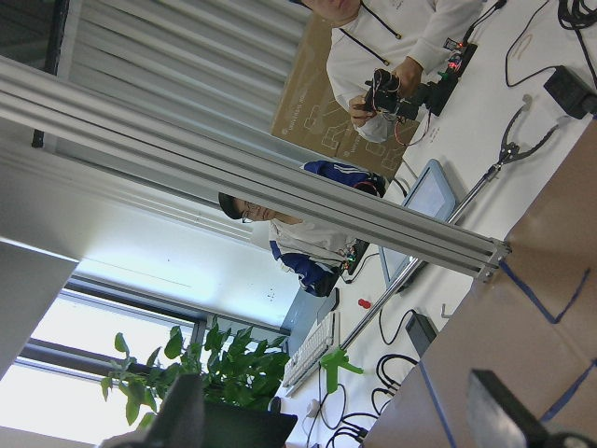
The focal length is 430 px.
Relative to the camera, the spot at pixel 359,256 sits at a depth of 138cm.
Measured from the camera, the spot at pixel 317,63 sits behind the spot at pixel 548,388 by 237cm.
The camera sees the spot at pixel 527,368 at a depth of 56cm.
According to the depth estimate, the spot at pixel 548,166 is 74cm from the camera.
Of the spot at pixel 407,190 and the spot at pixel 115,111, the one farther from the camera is the spot at pixel 407,190.
